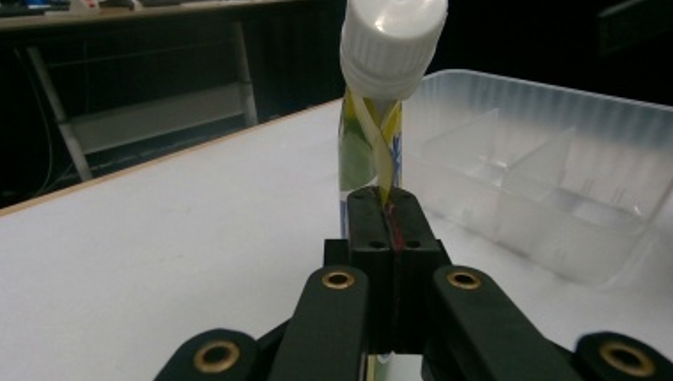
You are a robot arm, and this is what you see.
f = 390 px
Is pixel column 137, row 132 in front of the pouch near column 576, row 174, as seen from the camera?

No.

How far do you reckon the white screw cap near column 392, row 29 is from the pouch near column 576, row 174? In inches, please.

14.0 in.

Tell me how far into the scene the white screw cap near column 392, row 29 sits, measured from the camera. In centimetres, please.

8.0 cm.

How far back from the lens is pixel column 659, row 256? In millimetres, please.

288 mm.

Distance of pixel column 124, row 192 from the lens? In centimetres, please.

40.0 cm.

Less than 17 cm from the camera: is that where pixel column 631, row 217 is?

No.

